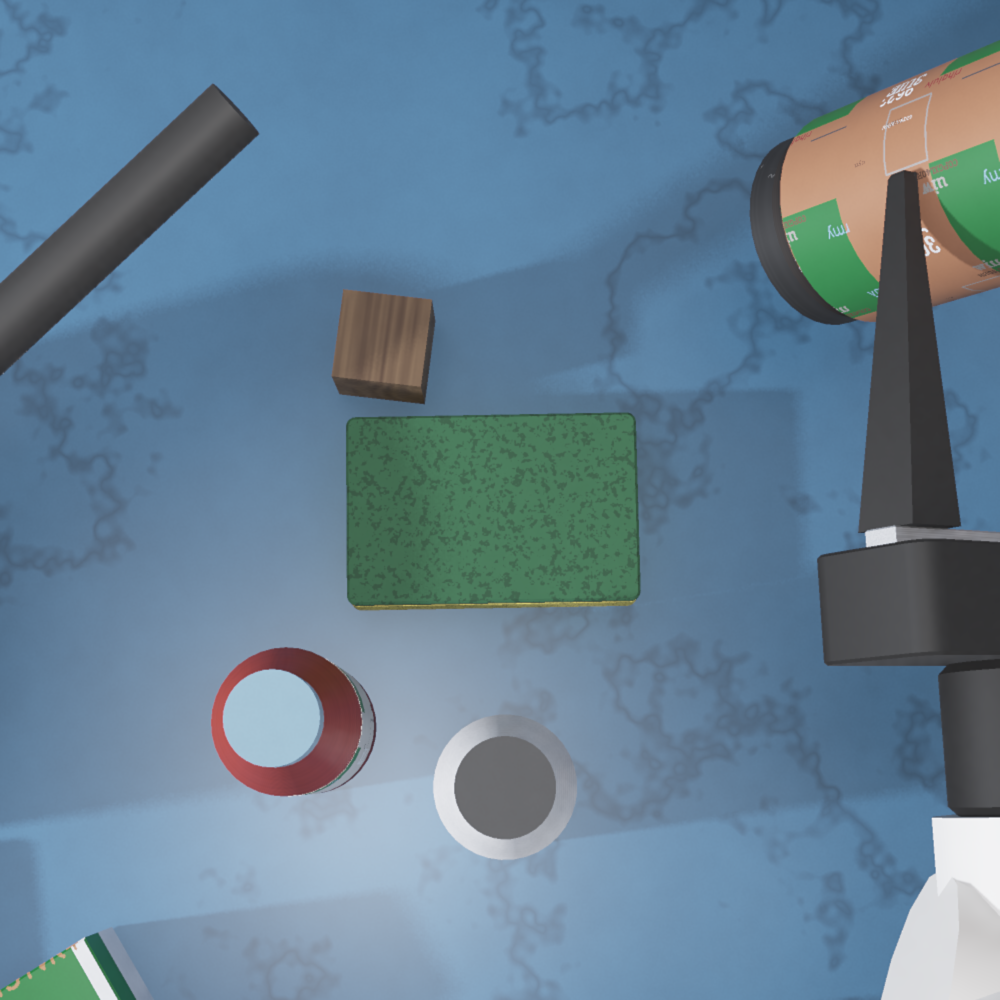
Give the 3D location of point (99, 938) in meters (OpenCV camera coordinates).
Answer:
(-0.141, 0.154, 0.658)

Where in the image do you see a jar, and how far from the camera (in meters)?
[846, 191], 0.602 meters

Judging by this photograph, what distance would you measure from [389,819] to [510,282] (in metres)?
0.208

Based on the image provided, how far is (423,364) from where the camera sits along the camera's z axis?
68.2cm

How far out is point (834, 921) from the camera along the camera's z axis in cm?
68.4

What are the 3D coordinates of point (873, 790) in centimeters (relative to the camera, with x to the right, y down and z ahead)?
(13.8, 10.7, 69.1)

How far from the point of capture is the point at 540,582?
677 millimetres

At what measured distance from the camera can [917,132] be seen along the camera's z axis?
579 mm

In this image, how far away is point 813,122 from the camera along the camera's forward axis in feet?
2.081

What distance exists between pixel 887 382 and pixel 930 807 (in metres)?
0.201

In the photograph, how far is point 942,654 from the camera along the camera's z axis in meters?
0.525

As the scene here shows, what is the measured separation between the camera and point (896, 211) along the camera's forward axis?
573 millimetres

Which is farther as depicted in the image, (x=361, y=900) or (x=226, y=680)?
(x=361, y=900)

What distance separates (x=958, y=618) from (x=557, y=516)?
0.188 meters

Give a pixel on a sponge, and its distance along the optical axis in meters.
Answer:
(492, 511), 0.681 meters

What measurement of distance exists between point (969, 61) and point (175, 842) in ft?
1.273

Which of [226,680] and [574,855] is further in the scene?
[574,855]

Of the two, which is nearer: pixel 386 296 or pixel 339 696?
pixel 339 696

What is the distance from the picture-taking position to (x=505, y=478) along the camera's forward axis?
68.3 cm
